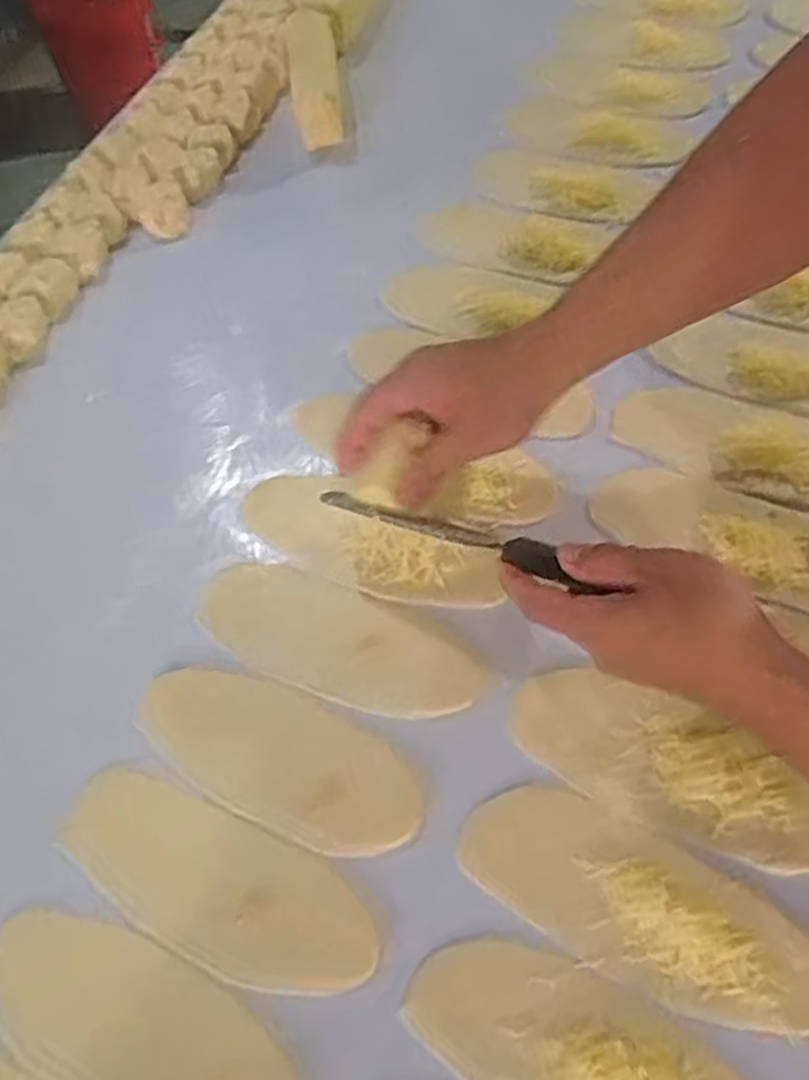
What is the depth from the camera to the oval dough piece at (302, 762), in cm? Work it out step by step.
Edge pixels: (148, 687), (418, 832)
Real size parallel to the image plane ≈ 18.3 cm
Apparent size = sqrt((418 - 148)^2 + (832 - 687)^2) = 306 px
Focal length ≈ 850 px
Distance = focal length * real size / apparent size = 850 * 18.3 / 306 = 50.8 cm
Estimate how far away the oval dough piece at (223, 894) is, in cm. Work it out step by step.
Edge pixels: (68, 816), (373, 971)
Real size parallel to the image plane ≈ 18.8 cm
Apparent size = sqrt((373 - 68)^2 + (971 - 816)^2) = 342 px
Distance = focal length * real size / apparent size = 850 * 18.8 / 342 = 46.7 cm
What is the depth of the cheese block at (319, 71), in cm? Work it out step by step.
Edge pixels: (305, 7), (323, 150)
Real size parallel to the image plane ≈ 14.4 cm
Apparent size = sqrt((323 - 305)^2 + (150 - 7)^2) = 144 px
Distance = focal length * real size / apparent size = 850 * 14.4 / 144 = 85.0 cm
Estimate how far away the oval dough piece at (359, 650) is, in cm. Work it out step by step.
Edge pixels: (205, 590), (476, 700)
Real size parallel to the image plane ≈ 18.7 cm
Apparent size = sqrt((476 - 205)^2 + (700 - 590)^2) = 292 px
Distance = focal length * real size / apparent size = 850 * 18.7 / 292 = 54.4 cm
